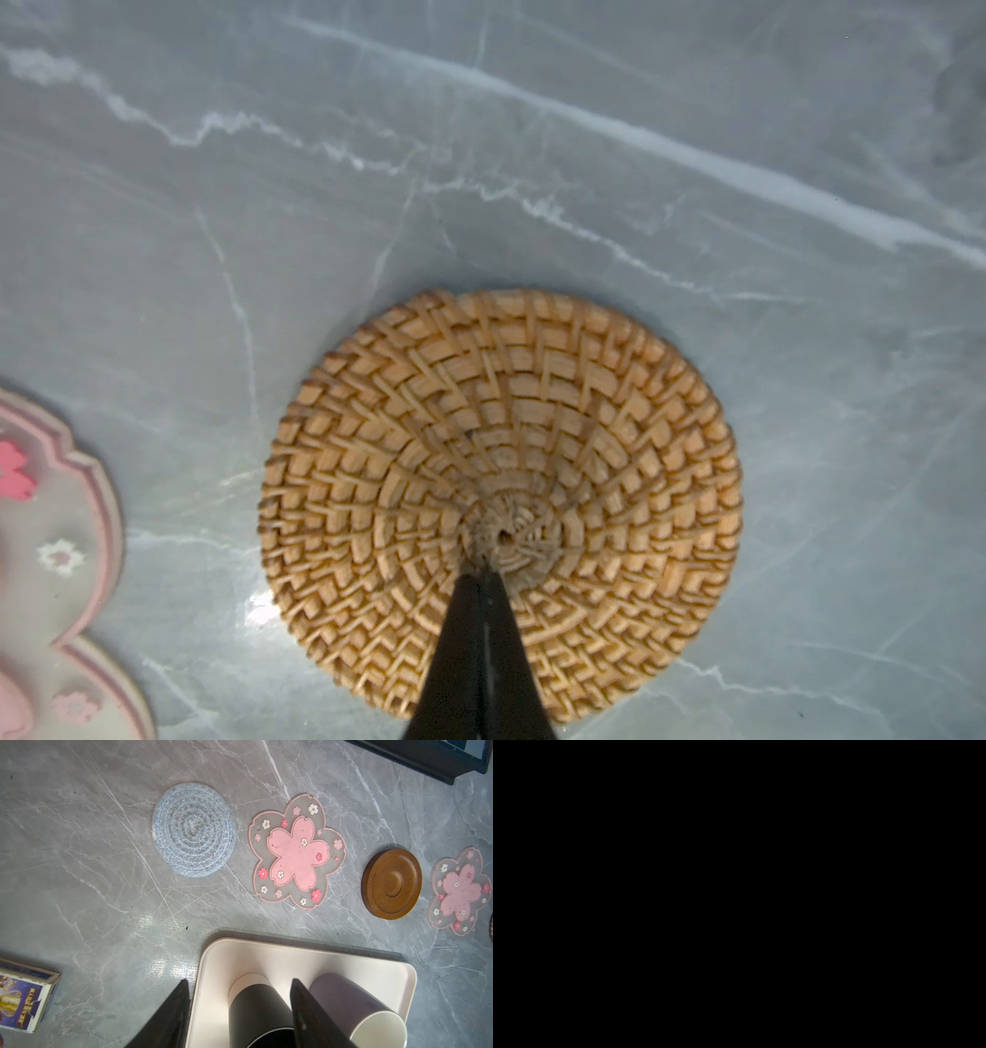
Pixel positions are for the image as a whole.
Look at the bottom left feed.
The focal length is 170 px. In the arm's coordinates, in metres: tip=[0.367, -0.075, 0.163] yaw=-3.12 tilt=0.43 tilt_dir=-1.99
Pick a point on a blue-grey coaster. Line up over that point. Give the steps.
Blue-grey coaster: pixel (194, 830)
Going straight down, the gripper lands at: (218, 921)
Offset right in the image ~ -0.028 m
Offset up in the image ~ 0.114 m
Image right, in the arm's axes = (cos(yaw), sin(yaw)) = (cos(-3.12), sin(-3.12)) = (-1.000, -0.022)
Image up, in the arm's axes = (-sin(yaw), cos(yaw)) = (0.022, -1.000)
Move = offset right * image right + offset up * image up = -0.028 * (-1.000, -0.022) + 0.114 * (0.022, -1.000) = (0.031, -0.113) m
New position = tip + move = (0.367, -0.075) + (0.031, -0.113) = (0.398, -0.188) m
Length of the move = sqrt(0.031**2 + (-0.113)**2) = 0.117 m
Lined up before moving (within 0.02 m)? 0.117 >= 0.02, so no
